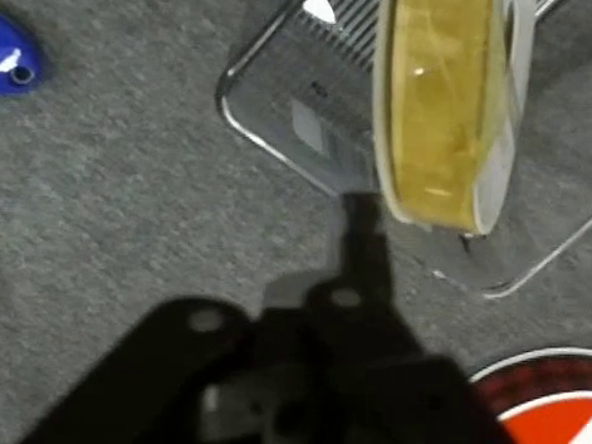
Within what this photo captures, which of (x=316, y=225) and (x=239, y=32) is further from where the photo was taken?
(x=316, y=225)

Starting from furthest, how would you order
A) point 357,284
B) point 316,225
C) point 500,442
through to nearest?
point 316,225, point 357,284, point 500,442

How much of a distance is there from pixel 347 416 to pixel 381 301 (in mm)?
25

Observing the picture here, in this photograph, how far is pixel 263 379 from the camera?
11.7cm

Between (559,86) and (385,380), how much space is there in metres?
0.234

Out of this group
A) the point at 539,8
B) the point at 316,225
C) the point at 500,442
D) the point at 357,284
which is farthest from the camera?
the point at 316,225

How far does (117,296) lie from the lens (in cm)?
34.9

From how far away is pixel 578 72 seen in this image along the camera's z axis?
30.8 centimetres

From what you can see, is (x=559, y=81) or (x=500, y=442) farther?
(x=559, y=81)

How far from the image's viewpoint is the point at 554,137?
32.2cm

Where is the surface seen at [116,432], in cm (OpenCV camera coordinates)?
(-1.9, 2.2, 9.9)

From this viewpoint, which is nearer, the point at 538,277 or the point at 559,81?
the point at 559,81

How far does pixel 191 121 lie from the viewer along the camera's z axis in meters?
0.311

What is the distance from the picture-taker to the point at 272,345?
123mm

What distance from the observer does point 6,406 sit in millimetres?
373

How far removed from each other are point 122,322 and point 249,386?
0.248 metres

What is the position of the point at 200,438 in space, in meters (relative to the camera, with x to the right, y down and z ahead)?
(-0.011, 0.026, 0.113)

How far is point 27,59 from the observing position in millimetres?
282

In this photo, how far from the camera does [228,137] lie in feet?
1.037

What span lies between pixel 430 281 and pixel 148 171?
0.387ft

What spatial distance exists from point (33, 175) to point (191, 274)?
2.67 inches

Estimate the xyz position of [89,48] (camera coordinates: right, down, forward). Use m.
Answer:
(-0.065, -0.055, 0.293)

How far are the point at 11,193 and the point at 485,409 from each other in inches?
10.01
